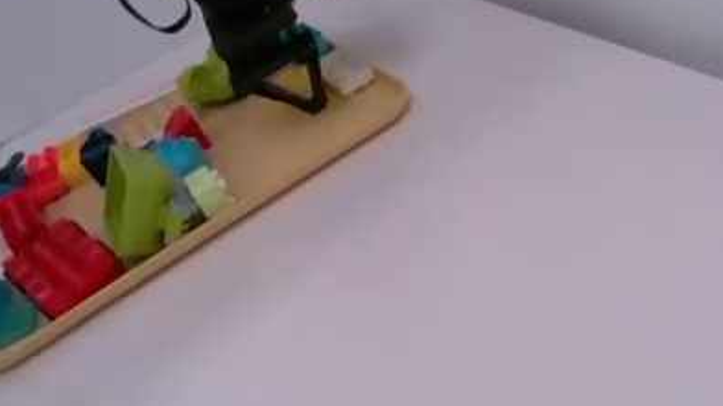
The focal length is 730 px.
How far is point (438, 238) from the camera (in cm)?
45.1
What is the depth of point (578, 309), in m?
0.379
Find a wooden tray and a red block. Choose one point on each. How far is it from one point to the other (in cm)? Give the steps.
Wooden tray: pixel (268, 146), depth ≈ 58.5 cm
Red block: pixel (63, 266), depth ≈ 50.3 cm
Offset across the image ≈ 15.8 cm
Depth offset = 58.5 - 50.3 = 8.2 cm
Total distance = √(offset across the image² + depth offset²) = √(15.8² + 8.2²) = 17.8 cm
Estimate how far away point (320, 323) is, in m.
0.427
